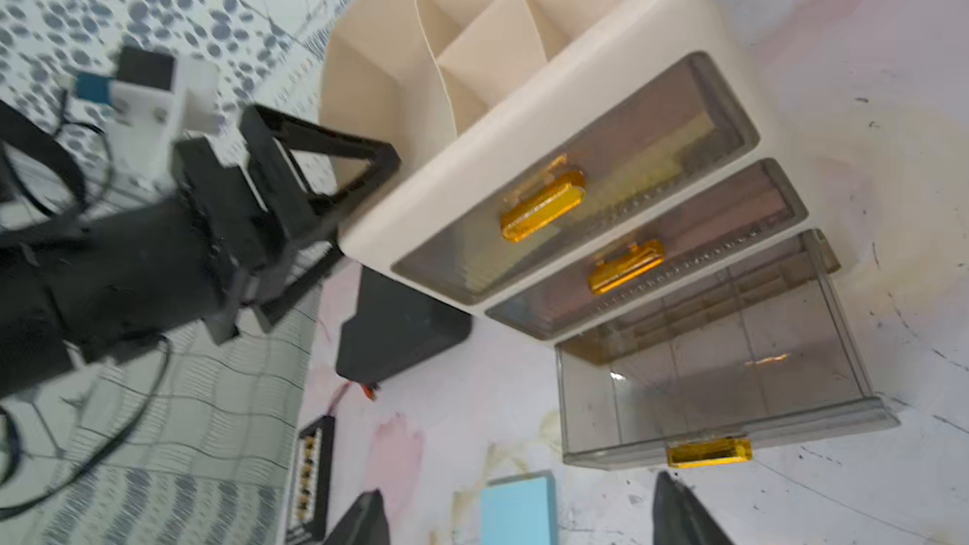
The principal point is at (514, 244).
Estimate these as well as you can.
1. quick one: x, y, z of the blue sticky note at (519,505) from the camera in cm? axes x right, y up, z backward.
0.5, -21.2, -41.5
2. Compute the offset of the gold handle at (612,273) from the fingertips (where they meet when closed) in the camera frame, x right, y up, z backward, in cm.
5.6, 3.0, -19.1
